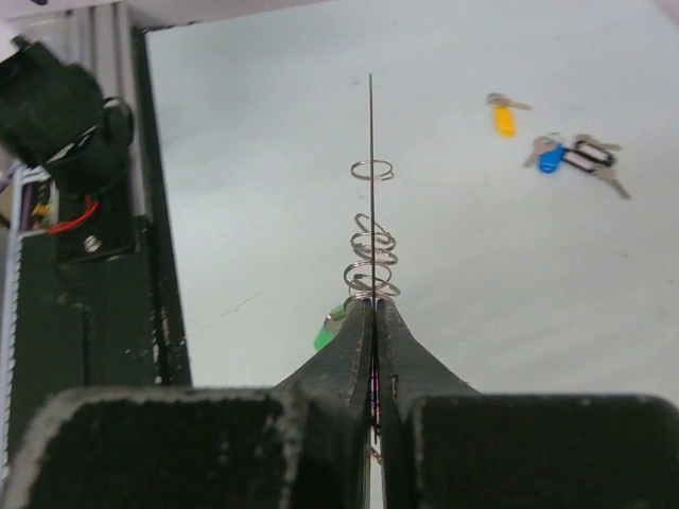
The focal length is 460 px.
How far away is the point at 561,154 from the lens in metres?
0.492

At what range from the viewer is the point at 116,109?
1.693ft

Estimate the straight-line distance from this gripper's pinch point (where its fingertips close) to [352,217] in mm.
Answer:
328

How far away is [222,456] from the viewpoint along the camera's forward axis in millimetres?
32

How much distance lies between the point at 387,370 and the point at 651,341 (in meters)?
0.416

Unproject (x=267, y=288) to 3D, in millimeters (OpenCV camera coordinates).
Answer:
(-67, 33, 439)

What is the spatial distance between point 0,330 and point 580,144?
2.011 ft

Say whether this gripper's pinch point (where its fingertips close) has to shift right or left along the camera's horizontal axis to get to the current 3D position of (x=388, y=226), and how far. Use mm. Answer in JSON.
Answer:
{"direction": "right", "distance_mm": 39}

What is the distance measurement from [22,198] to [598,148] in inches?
24.72

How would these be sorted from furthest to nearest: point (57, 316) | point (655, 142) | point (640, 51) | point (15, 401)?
point (640, 51)
point (655, 142)
point (57, 316)
point (15, 401)

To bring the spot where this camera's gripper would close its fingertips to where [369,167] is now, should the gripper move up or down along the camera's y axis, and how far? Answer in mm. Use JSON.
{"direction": "up", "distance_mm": 114}

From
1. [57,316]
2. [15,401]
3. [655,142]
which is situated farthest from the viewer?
[655,142]

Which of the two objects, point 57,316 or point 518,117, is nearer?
point 57,316

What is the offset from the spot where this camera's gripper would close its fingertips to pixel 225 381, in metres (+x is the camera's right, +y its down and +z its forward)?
(-0.109, 0.091, 0.251)

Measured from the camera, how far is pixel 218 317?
1.405ft

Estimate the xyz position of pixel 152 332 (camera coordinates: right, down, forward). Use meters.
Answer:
(-0.166, 0.070, 0.421)

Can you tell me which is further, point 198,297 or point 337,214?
point 337,214

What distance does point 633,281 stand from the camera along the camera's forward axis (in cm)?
42.1

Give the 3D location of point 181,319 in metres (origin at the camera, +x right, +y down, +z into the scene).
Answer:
(-0.143, 0.060, 0.430)

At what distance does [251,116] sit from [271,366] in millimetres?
300

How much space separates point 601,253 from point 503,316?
12.7cm

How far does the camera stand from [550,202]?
469mm

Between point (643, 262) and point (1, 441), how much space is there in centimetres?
59.1

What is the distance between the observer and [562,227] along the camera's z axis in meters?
0.453

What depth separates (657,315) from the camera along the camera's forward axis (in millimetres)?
403

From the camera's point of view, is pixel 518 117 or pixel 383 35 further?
pixel 383 35

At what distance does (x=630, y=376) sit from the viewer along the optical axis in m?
0.379
